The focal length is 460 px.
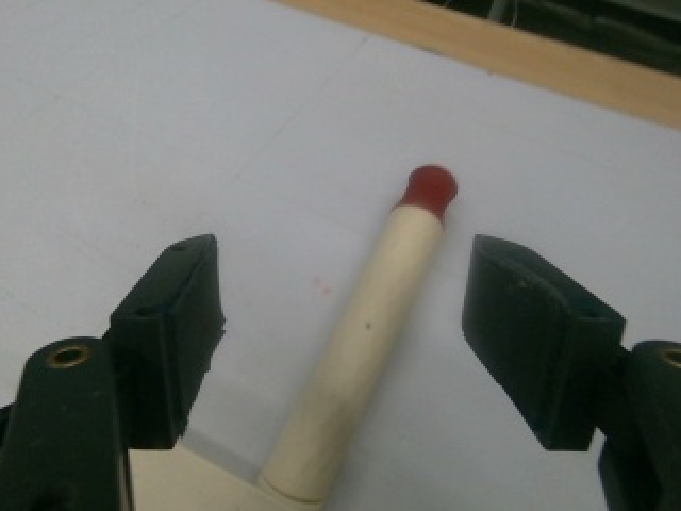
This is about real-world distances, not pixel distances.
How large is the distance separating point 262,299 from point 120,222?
7.5 cm

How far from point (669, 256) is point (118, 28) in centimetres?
32.9

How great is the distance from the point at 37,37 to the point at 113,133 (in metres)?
0.112

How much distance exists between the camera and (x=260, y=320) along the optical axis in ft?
0.578

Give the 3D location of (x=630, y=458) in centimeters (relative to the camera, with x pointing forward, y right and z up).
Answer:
(6.5, 3.9, -2.7)

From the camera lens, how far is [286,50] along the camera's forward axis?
0.284 metres

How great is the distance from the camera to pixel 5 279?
17.5 cm

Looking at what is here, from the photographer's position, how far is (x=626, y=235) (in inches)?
8.62

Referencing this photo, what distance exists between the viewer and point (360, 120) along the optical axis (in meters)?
0.250

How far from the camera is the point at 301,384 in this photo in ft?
0.538

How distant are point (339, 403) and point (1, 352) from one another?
0.124 meters

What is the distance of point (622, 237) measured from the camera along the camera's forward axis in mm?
218

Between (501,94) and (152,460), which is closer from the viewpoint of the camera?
(152,460)

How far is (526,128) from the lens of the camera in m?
0.257

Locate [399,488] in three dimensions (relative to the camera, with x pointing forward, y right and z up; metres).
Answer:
(0.148, 0.018, -0.074)

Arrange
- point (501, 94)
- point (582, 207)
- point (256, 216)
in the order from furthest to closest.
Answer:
point (501, 94) → point (582, 207) → point (256, 216)

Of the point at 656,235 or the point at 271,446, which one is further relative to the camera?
the point at 656,235

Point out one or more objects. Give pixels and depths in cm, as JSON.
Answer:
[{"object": "cream handle", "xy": [367, 341], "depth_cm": 16.1}]
